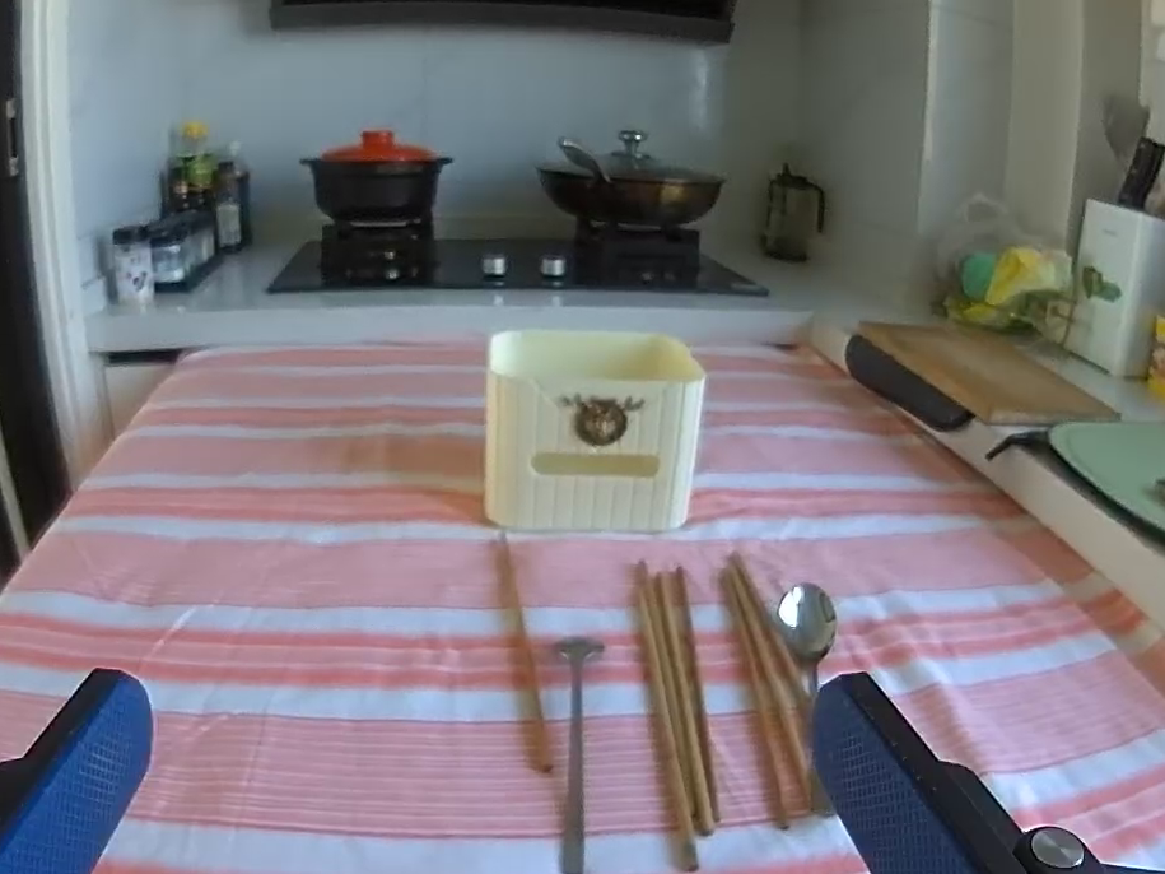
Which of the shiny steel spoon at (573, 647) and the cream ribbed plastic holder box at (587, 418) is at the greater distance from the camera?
cream ribbed plastic holder box
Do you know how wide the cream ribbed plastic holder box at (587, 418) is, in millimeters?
157
